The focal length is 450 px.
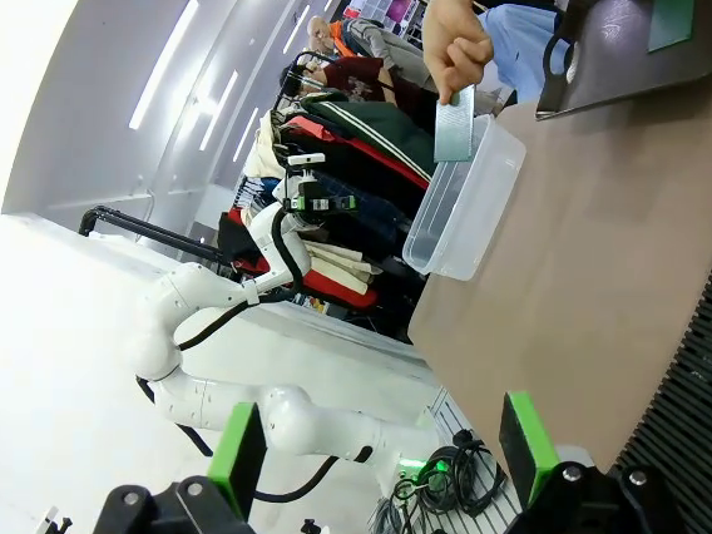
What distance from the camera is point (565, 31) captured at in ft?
2.278

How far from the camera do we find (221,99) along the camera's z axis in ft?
16.654

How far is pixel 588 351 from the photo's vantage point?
18.59 inches

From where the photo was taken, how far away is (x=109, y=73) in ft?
7.439

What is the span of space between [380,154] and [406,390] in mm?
1109

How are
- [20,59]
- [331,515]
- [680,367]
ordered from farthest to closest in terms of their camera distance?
[331,515]
[20,59]
[680,367]

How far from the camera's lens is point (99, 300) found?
6.071 feet

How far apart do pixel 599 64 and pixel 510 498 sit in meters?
0.744

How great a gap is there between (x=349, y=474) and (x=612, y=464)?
2.002 m

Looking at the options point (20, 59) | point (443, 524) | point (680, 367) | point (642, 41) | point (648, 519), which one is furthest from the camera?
point (20, 59)

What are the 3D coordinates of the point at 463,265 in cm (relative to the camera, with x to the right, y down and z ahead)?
(20.0, -0.4, 82.9)

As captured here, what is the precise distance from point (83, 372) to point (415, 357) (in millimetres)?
1722

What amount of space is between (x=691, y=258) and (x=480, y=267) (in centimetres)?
48.3

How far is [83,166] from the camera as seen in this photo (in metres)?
2.470

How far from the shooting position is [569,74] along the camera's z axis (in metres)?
0.682

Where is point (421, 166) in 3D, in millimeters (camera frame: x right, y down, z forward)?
(295, -458, 1998)

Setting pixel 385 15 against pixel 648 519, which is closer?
pixel 648 519

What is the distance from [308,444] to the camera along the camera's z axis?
0.872m

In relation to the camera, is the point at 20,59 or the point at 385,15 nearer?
the point at 20,59

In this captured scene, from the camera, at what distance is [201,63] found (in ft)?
12.596

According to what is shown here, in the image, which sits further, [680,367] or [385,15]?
[385,15]

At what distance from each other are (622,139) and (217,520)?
0.652m

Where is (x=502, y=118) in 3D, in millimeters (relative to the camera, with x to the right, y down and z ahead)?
(347, -358, 1007)
